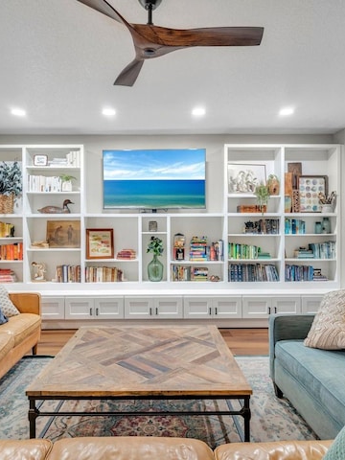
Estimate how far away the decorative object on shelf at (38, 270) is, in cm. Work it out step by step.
Opposite edges: (36, 261), (36, 281)
Actual span ≈ 28.3 cm
Span in the image = 281 − 261 = 20 px
Focal length ≈ 300 px
Depth = focal length × actual span / span in the image = 300 × 28.3 / 20 = 424.5 cm
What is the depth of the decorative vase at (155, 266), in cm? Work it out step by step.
Opposite edges: (155, 254), (154, 281)
Actual span ≈ 38.4 cm
Span in the image = √((155 − 154)² + (281 − 254)²) = 27 px
Depth = focal length × actual span / span in the image = 300 × 38.4 / 27 = 426.7 cm
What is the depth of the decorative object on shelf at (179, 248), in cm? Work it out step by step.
Opposite edges: (179, 232), (178, 260)
Actual span ≈ 39.2 cm
Span in the image = √((179 − 178)² + (260 − 232)²) = 28 px
Depth = focal length × actual span / span in the image = 300 × 39.2 / 28 = 420.0 cm
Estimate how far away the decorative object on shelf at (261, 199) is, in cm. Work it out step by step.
Opposite edges: (259, 184), (266, 211)
Actual span ≈ 37.8 cm
Span in the image = √((266 − 259)² + (211 − 184)²) = 28 px
Depth = focal length × actual span / span in the image = 300 × 37.8 / 28 = 405.0 cm
